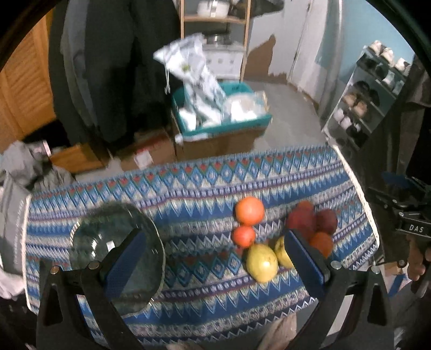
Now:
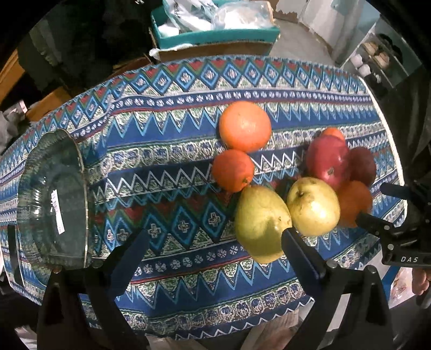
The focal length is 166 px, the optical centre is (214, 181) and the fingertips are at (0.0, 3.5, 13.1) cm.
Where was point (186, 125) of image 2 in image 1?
[215, 209]
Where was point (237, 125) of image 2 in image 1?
[245, 211]
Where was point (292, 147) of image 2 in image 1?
[278, 217]
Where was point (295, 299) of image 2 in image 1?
[286, 306]
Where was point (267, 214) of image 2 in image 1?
[263, 257]
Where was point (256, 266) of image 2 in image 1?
[259, 288]
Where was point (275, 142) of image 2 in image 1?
[267, 216]
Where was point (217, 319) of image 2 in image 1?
[238, 322]
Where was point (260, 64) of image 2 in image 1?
[258, 161]
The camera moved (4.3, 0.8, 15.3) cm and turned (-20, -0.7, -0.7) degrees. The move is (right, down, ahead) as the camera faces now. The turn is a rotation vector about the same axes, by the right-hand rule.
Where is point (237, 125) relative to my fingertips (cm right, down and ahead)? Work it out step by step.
Same point in image 1: (245, 211)
Lens distortion: too large to triangulate
Depth ≈ 15.9 cm
Right of the camera ≈ 2.3 cm
Down from the camera ≈ -5.7 cm
Offset = (right, down, depth) - fingertips = (2.3, -5.7, 15.9) - (0.0, 3.5, 13.1) = (2.3, -9.2, 2.8) cm
Between the fingers? no
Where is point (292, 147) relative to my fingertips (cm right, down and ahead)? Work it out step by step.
Same point in image 1: (278, 217)
Lens distortion: small
With the camera's turn undone = (278, 217) rotated by (20, 0.7, 0.7) degrees = (279, 159)
Shift in x = 279 - 292 = -13 px
Pixels from centre = 279 - 214 = 65 px
Depth = (focal length × move right - pixels from centre × move ahead) / shift = (166 × 4.3 - 65 × 15.3) / (-13) = (713.8 - 994.5) / (-13) = -280.7 / (-13) = 21.6 cm
Right of the camera ≈ 11.4 cm
Down from the camera ≈ -4.9 cm
Offset = (right, down, depth) - fingertips = (11.4, -4.9, 21.6) - (0.0, 3.5, 13.1) = (11.4, -8.4, 8.5) cm
Between the fingers? no
